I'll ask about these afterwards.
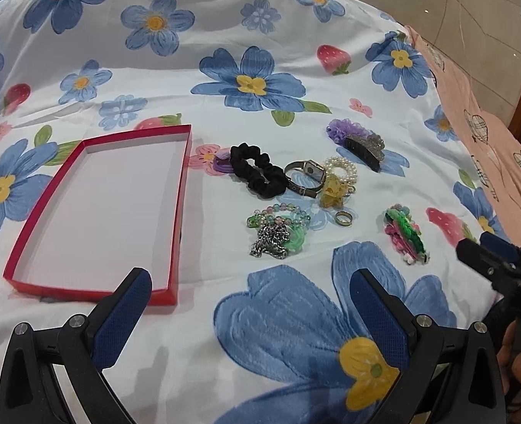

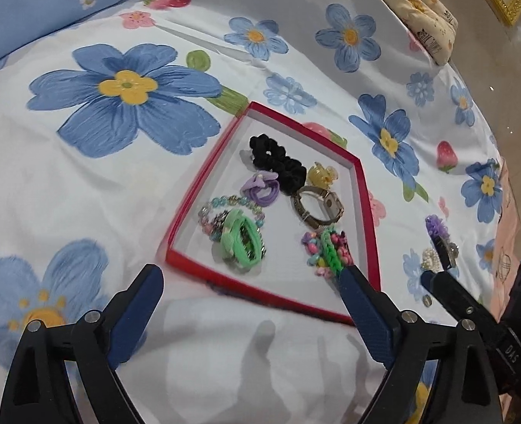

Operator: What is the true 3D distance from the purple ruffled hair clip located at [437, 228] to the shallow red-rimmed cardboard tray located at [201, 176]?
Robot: 531 millimeters
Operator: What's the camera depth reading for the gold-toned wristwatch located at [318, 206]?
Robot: 301 millimeters
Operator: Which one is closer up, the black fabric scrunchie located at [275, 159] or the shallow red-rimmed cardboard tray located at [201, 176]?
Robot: the shallow red-rimmed cardboard tray
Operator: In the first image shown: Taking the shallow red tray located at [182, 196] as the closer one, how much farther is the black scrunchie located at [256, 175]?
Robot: 44 millimeters
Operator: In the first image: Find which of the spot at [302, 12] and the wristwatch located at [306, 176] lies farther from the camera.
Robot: the spot at [302, 12]
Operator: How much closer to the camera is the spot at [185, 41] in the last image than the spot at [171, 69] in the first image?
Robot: 115 millimeters
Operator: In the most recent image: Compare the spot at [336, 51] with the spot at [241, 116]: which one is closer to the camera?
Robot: the spot at [241, 116]
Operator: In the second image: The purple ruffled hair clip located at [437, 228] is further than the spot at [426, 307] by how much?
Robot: 144 millimeters
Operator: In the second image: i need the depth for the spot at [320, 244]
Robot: 255 millimeters
